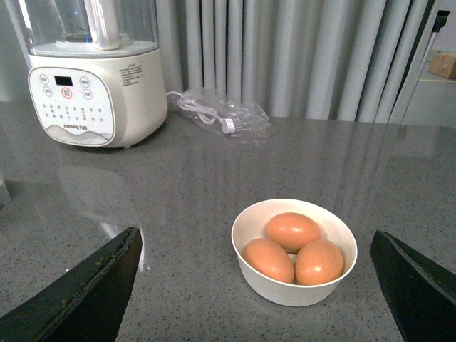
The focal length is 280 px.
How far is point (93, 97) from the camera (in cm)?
44.7
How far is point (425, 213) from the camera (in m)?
0.38
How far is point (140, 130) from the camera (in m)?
0.51
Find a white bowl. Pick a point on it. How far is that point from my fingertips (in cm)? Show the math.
Where the fingertips would meet: at (250, 238), depth ≈ 10.0 cm
White bowl: at (249, 226), depth ≈ 30.4 cm
Ahead = object depth − fingertip depth = 30.4 − 10.0 = 20.4 cm
Right of the fingertips ≈ 1.5 cm
Down from the fingertips ≈ 3.3 cm
Total distance = √(ahead² + right² + down²) = √(20.4² + 1.5² + 3.3²) = 20.7 cm
